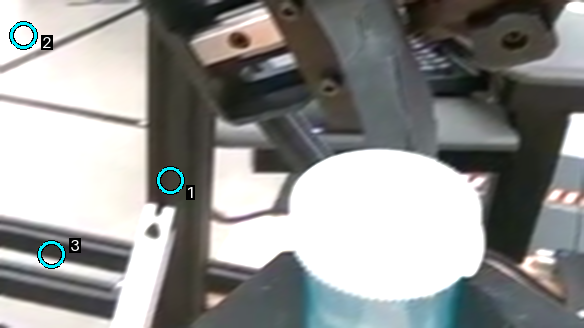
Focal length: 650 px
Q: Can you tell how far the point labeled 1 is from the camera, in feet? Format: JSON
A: {"estimate_ft": 1.4}
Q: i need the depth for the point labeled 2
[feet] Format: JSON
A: {"estimate_ft": 12.1}
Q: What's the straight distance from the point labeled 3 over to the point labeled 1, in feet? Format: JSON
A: {"estimate_ft": 0.6}
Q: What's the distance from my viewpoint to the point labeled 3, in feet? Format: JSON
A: {"estimate_ft": 1.8}
